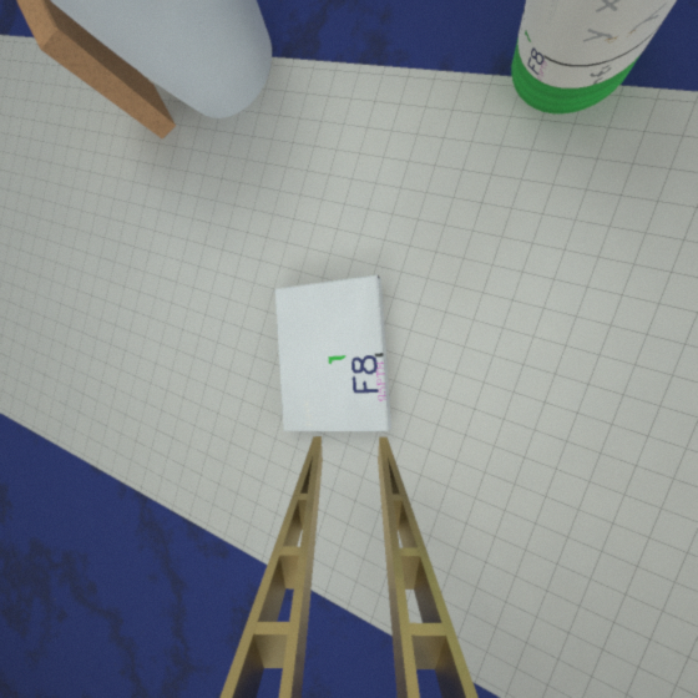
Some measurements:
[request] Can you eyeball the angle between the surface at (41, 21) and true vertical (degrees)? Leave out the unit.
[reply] 90
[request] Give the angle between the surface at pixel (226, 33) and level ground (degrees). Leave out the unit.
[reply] 83
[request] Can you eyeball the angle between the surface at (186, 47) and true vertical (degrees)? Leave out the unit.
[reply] 5
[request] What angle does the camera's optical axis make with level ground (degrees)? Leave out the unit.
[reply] 74
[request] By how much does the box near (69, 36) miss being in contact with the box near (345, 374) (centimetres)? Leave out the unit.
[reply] 12.6
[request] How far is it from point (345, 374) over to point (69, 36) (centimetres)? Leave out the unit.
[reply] 19.2
